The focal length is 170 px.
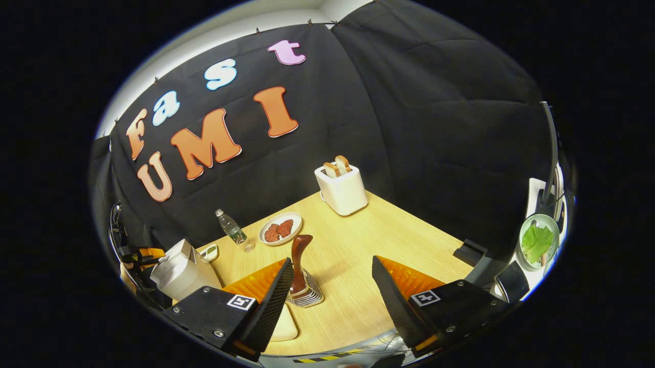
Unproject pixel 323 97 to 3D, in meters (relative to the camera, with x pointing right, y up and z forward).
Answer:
(-0.038, 0.565, 0.779)

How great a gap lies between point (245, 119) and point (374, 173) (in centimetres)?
83.1

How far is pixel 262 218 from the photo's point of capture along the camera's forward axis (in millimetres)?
881

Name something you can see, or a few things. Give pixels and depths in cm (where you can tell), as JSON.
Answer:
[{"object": "small plastic bottle", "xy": [233, 231], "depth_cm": 51.4}, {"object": "white toaster", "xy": [342, 189], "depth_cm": 52.9}, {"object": "plate", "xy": [266, 231], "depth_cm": 63.5}, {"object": "brown wooden spoon", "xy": [299, 253]}, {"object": "wooden table", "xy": [389, 240], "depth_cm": 39.9}, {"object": "metal chopstick holder", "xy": [307, 295], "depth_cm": 26.3}]

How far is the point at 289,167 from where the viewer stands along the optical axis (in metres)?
0.852

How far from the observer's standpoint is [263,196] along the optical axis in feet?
2.767

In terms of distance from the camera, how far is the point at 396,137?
82.6cm

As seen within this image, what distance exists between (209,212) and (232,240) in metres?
0.253

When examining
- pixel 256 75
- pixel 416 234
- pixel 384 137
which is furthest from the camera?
pixel 384 137

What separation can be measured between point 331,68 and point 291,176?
0.763m

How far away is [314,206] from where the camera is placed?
0.725 meters

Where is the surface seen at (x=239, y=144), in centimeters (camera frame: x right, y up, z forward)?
(-45.8, 24.7, 70.8)

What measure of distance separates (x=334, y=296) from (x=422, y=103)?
34.81 inches

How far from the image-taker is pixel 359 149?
928 mm

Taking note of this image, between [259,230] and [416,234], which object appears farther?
[259,230]

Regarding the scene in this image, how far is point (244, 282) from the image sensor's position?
0.090 metres

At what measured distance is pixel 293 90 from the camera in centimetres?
71.4

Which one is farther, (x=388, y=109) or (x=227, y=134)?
(x=388, y=109)
